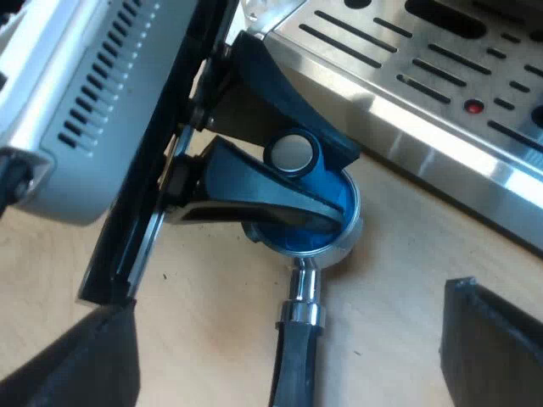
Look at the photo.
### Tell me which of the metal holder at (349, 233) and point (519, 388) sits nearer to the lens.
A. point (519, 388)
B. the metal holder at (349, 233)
A

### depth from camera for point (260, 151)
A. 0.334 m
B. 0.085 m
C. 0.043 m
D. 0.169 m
A

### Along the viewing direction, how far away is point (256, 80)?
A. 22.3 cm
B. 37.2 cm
A

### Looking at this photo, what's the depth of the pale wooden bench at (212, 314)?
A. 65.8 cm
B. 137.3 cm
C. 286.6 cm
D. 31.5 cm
D

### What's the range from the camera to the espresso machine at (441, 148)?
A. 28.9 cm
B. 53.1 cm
A

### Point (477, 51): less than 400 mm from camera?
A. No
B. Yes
B

